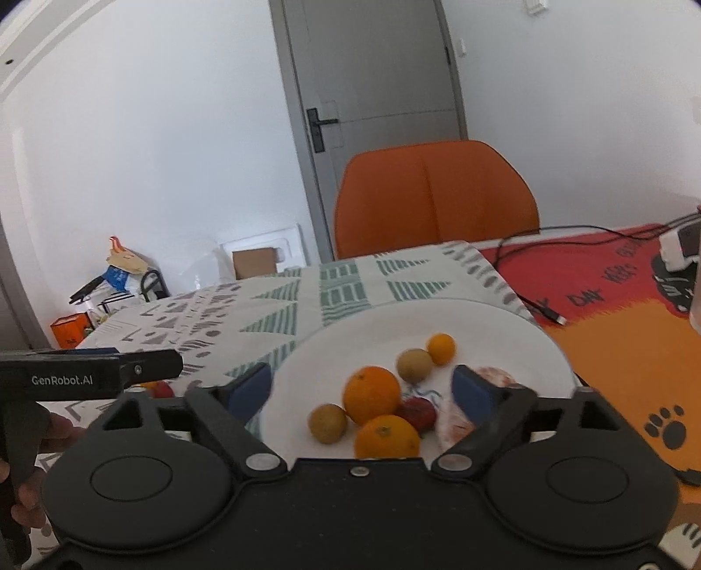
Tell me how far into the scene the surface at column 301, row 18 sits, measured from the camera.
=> 4.0 feet.
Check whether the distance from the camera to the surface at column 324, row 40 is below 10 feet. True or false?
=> True.
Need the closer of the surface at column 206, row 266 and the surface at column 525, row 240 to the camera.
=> The surface at column 525, row 240.
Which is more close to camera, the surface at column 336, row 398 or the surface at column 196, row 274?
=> The surface at column 336, row 398.
